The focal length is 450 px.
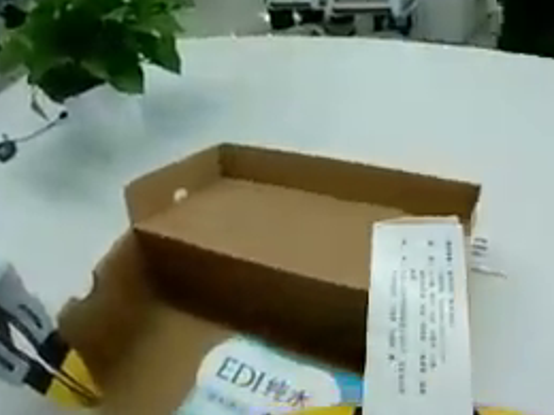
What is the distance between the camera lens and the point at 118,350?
412mm

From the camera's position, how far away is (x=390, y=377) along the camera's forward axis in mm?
100

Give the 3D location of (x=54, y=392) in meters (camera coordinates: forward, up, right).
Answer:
(0.311, -0.142, -0.190)

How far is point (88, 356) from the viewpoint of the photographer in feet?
1.248

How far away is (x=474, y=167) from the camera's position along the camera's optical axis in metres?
0.531

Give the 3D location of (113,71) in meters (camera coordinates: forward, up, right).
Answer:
(0.675, 0.213, -0.274)

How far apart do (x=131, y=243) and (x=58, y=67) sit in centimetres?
40.4

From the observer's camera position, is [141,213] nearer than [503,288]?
No

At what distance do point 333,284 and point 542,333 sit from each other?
194mm

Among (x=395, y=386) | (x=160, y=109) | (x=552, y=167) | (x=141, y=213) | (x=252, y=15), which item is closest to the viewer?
(x=395, y=386)

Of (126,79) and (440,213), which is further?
(126,79)

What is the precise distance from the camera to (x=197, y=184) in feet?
1.639

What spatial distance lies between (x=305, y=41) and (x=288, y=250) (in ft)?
2.737

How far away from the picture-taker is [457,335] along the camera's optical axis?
0.334 ft

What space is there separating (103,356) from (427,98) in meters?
0.610

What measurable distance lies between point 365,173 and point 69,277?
1.299 ft

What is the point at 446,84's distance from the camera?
735 mm

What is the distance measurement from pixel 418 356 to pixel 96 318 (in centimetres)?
35.9

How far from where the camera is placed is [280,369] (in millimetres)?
303

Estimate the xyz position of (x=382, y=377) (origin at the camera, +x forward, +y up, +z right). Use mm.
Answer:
(101, -41, 24)

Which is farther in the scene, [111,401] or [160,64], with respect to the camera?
[160,64]

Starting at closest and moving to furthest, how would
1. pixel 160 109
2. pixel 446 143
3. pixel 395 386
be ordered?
1. pixel 395 386
2. pixel 446 143
3. pixel 160 109

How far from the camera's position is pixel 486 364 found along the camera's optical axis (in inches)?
12.70
